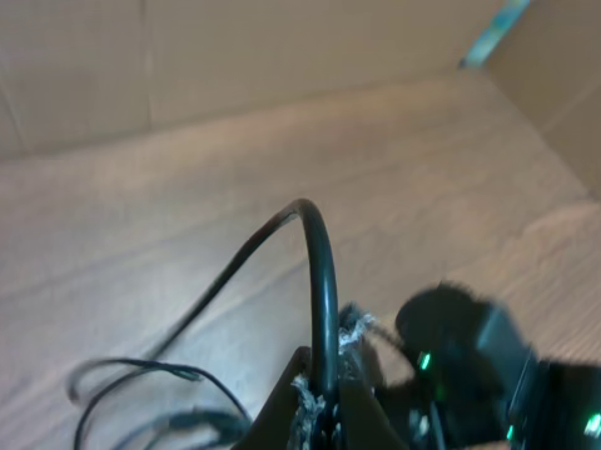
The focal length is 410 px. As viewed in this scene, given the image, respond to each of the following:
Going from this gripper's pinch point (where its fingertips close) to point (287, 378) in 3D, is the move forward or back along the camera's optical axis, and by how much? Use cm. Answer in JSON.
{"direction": "back", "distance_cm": 1.9}

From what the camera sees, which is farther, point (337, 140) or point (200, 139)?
point (337, 140)

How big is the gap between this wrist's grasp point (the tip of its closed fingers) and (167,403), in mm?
381

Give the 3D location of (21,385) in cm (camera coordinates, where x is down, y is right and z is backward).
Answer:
(15.0, -25.9, -39.6)

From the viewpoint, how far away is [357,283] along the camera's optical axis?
1.782 feet

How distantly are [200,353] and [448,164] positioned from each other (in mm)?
519

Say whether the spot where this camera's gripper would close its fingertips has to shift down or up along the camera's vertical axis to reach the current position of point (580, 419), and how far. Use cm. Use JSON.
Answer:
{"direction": "down", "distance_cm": 8.0}

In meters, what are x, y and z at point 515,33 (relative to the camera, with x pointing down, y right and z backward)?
(-0.407, 0.454, -0.822)

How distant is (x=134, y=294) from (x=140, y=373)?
0.086m

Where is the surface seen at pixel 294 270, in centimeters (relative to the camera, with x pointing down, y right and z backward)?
(5.9, -0.6, -52.9)

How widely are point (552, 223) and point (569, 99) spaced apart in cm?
26.9

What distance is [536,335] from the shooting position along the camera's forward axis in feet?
1.895

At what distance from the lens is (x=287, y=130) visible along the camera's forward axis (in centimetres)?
64.4

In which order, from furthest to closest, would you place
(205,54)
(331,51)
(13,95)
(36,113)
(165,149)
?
1. (331,51)
2. (165,149)
3. (205,54)
4. (36,113)
5. (13,95)

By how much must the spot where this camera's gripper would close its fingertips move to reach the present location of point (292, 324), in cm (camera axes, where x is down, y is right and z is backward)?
(8.6, -1.5, -39.8)

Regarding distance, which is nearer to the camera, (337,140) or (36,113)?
(36,113)

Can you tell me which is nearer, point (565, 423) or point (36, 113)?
point (565, 423)

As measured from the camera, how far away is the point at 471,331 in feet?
0.779

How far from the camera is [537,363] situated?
26.7cm

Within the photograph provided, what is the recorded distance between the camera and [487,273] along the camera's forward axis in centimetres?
61.3

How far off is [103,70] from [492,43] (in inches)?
30.98

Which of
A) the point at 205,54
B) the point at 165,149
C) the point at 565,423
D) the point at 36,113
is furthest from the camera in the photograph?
the point at 165,149

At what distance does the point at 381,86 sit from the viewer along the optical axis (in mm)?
766

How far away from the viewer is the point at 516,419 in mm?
242

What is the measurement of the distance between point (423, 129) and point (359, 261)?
1.066 ft

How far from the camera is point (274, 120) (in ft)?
2.124

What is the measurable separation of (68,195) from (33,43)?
0.169 metres
